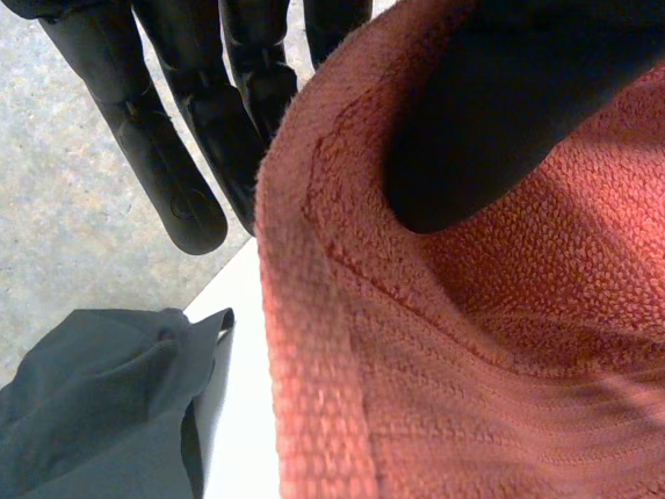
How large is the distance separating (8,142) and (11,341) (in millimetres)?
250

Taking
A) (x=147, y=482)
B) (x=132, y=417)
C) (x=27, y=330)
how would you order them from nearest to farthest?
1. (x=147, y=482)
2. (x=132, y=417)
3. (x=27, y=330)

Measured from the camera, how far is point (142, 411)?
38.7cm

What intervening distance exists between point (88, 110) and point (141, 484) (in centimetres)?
44.5

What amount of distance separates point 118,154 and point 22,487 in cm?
39.1

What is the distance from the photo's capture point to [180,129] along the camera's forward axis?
1.969 feet

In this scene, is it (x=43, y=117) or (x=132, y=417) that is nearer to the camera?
(x=132, y=417)

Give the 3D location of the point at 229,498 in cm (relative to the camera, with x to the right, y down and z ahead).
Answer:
(-7.0, 16.7, 30.4)

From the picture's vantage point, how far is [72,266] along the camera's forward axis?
0.576 meters

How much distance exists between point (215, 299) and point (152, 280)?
10.5cm

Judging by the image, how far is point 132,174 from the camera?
1.919 feet

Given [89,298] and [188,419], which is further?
[89,298]

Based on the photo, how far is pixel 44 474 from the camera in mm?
331

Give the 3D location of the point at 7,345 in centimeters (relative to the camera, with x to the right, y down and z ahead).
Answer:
(-41.4, 12.2, 56.3)

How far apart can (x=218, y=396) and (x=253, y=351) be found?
0.162ft

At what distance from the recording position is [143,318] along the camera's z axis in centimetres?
47.3

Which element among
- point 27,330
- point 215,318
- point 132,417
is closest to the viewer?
point 132,417

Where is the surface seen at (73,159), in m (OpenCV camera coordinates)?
(-0.323, -0.112, 0.553)

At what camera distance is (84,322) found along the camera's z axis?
0.433 metres

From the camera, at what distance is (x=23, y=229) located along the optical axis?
54.5 cm

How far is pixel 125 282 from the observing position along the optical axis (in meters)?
0.607

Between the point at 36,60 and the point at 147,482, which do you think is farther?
the point at 36,60

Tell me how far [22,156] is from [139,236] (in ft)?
0.540
